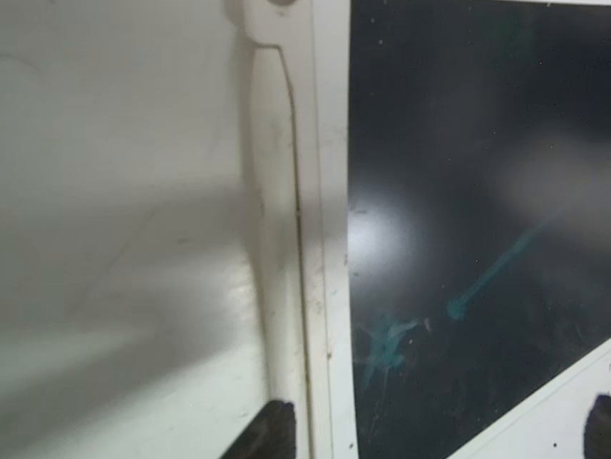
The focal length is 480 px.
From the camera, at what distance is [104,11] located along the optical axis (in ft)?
0.293

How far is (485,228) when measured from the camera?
144 millimetres

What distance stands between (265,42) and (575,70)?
0.333 ft

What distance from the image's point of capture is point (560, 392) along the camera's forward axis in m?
0.198

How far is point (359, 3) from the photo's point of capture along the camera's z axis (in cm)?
10.3

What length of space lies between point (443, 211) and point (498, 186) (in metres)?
0.022

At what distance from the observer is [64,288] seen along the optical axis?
10.5 centimetres

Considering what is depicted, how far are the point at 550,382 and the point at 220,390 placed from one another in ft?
0.449

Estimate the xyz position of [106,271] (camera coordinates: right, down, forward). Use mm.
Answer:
(-35, 6, 106)

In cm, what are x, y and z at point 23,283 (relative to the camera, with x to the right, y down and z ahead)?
(-4.6, 0.7, 10.2)

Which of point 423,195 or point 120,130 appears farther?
point 423,195

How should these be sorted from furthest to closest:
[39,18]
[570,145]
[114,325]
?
[570,145] → [114,325] → [39,18]

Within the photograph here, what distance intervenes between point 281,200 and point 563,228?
10.8 cm

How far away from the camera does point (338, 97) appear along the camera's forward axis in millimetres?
110

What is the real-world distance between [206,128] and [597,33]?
0.124 metres

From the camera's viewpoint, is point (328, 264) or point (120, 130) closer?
point (120, 130)

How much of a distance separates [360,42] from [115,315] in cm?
7.1

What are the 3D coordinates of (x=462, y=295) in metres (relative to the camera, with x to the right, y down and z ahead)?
(0.049, 0.020, 0.149)

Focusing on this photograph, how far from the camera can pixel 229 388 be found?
5.00 inches

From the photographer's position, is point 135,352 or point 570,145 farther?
point 570,145

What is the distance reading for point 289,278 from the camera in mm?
122

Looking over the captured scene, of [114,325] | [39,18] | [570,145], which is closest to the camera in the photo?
[39,18]

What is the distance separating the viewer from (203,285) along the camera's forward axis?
115mm
